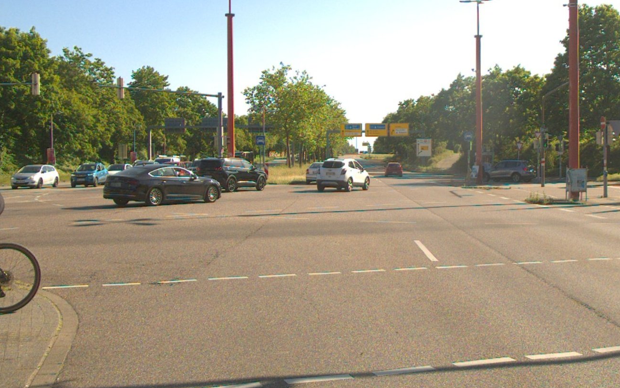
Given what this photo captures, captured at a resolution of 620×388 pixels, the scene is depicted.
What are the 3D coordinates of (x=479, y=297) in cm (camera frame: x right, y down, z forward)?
(203, 117, 919)

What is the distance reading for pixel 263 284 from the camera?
1011 cm

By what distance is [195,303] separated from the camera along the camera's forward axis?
8.73 m

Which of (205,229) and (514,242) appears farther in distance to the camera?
(205,229)

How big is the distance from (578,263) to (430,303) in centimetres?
438

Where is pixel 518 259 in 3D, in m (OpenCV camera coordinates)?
(3.38, 1.02, 12.43)

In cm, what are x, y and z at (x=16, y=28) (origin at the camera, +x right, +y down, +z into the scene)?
(-2505, -1348, 6661)

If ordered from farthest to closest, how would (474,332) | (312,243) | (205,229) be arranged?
(205,229) > (312,243) > (474,332)

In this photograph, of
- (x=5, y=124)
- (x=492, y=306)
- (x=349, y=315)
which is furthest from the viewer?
(x=5, y=124)

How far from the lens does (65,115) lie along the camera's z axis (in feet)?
248

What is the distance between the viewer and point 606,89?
60437 millimetres

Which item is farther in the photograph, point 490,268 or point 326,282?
point 490,268

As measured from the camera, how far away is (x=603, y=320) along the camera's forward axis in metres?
7.74

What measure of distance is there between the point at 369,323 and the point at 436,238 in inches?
330

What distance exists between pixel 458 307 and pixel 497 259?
4.26 m

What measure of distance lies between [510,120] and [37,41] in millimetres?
44005

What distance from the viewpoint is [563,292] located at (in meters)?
9.27

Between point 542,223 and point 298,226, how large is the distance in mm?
6246

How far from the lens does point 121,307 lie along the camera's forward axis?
8606 millimetres

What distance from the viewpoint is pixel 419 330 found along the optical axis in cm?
730

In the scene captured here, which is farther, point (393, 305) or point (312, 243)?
point (312, 243)

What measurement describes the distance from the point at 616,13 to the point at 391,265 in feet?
198

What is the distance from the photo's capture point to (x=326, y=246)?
557 inches
